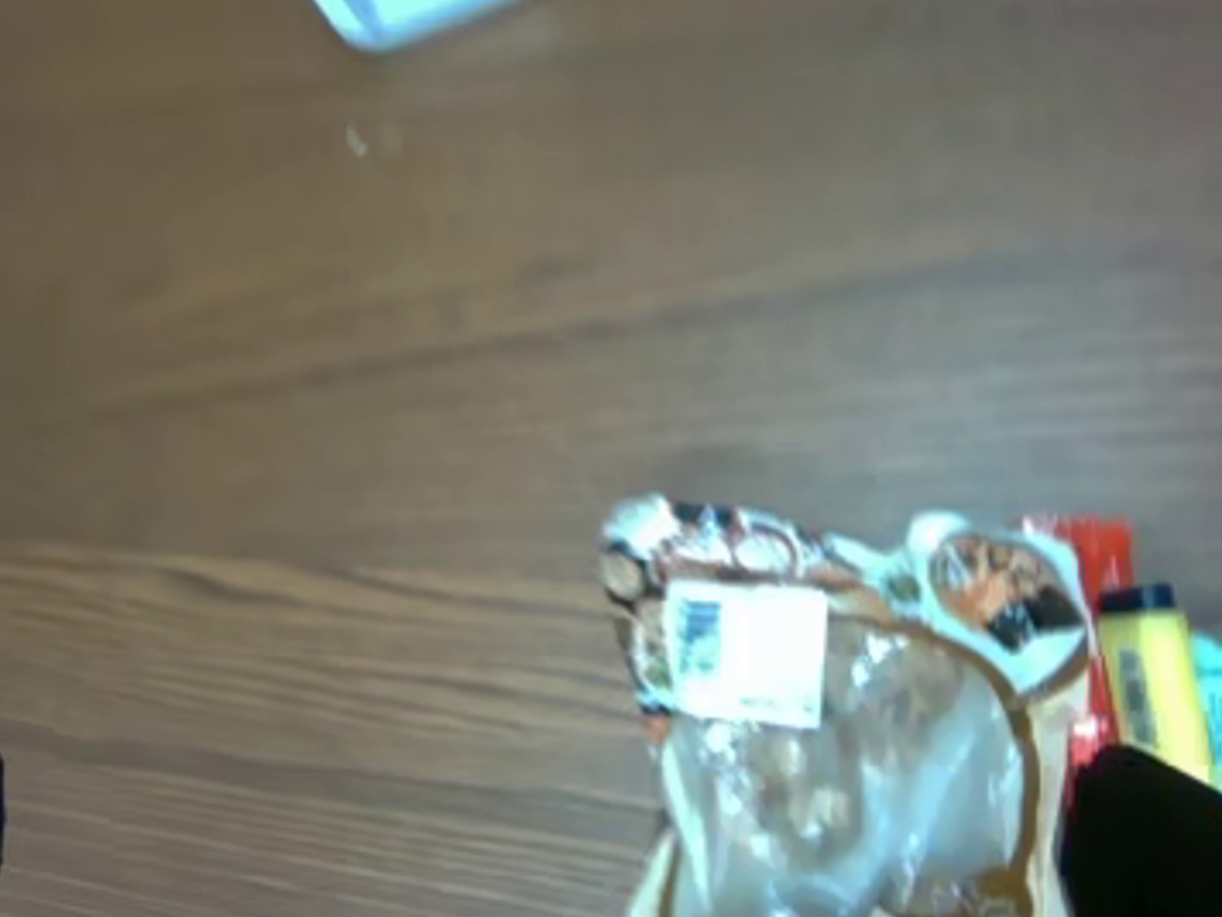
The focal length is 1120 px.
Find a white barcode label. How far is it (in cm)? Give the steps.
Location: (753, 650)
Opposite edges: (668, 651), (826, 657)
Size in pixels = sqrt((826 - 668)^2 + (657 - 651)^2) = 158 px
Physical size: about 4.7 cm
Distance from the camera = focal length * physical size / size in pixels = 1120 * 4.7 / 158 = 33.3 cm
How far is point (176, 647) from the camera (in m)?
0.435
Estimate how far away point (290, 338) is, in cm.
45.6
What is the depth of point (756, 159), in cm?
41.5
